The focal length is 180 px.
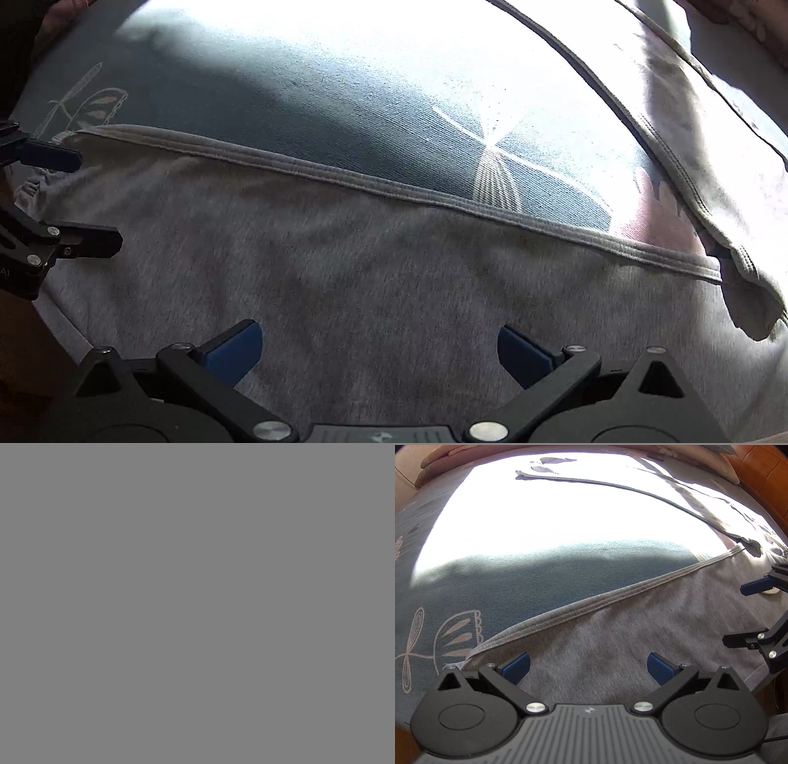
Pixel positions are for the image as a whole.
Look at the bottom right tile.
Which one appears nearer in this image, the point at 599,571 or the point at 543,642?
the point at 543,642

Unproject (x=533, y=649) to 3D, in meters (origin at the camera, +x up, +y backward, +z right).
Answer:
(-0.041, -0.184, -0.061)

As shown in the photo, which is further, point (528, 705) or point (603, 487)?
point (603, 487)

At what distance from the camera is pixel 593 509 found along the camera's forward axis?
31.2 centimetres

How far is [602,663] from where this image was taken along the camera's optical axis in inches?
7.27

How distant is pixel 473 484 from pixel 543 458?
24.5cm

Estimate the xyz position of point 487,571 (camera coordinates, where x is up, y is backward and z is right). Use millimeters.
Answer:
(57, -228, -147)

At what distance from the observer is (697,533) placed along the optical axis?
32.5 centimetres

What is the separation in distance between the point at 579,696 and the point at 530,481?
0.486 m

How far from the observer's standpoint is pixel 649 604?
222 mm

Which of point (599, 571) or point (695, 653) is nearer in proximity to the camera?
point (695, 653)

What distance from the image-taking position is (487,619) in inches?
7.73

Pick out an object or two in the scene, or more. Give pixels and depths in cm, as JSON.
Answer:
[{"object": "bed", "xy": [543, 572], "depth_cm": 23.3}, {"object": "sweatpants", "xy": [616, 641], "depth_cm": 19.7}]

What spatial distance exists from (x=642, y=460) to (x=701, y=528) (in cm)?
47.8

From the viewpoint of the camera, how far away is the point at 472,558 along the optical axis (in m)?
0.238

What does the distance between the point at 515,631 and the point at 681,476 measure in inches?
31.58

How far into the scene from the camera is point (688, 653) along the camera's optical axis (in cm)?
19.5

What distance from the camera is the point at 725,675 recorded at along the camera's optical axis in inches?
2.89
